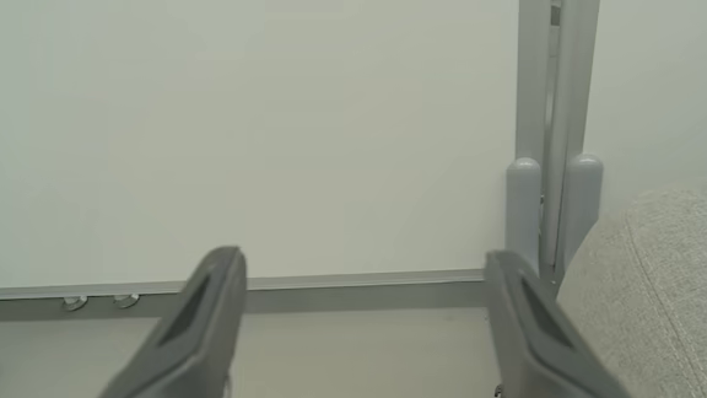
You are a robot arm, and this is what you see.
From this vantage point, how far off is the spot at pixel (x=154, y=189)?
About 76.8 centimeters.
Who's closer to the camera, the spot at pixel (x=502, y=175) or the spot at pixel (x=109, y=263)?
The spot at pixel (x=502, y=175).
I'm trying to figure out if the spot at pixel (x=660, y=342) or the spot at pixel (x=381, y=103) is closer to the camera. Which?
The spot at pixel (x=660, y=342).
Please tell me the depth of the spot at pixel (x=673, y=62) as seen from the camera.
About 63.7 centimeters.
